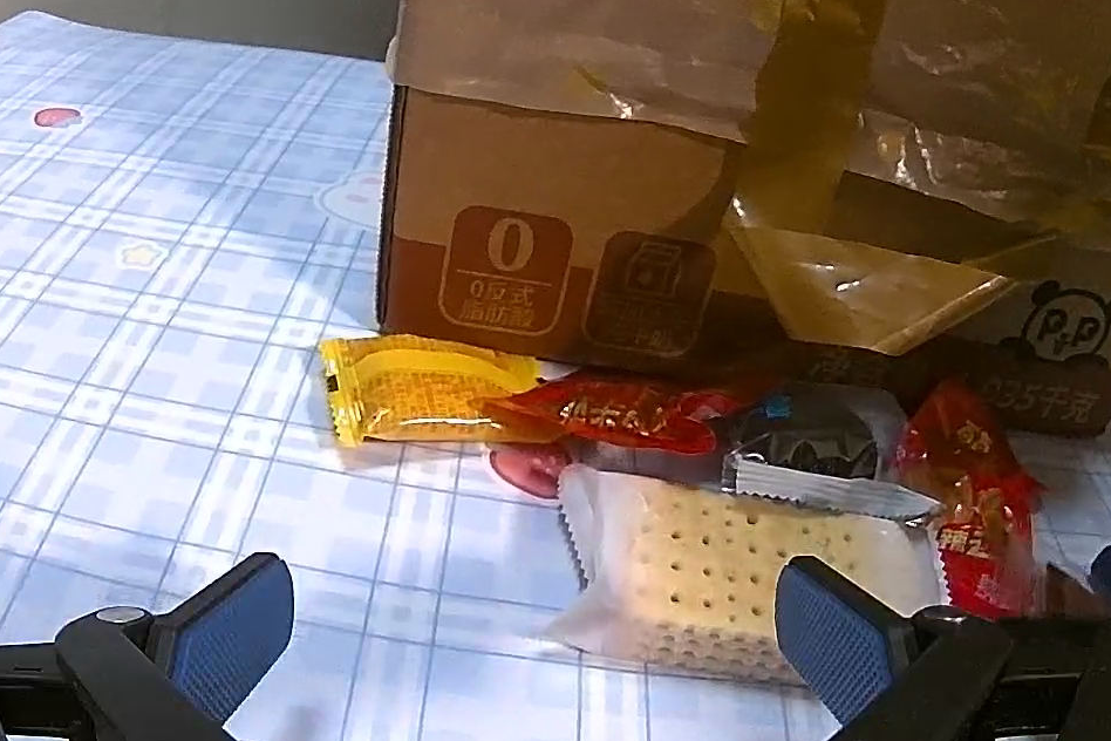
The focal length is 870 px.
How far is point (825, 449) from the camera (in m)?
0.24
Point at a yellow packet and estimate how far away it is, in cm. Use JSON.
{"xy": [396, 383], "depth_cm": 23.3}
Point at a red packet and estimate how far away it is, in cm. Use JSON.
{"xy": [956, 457], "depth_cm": 24.5}
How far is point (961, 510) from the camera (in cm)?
23.1
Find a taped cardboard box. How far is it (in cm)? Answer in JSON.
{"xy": [813, 28], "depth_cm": 19.7}
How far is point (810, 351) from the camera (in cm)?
25.8
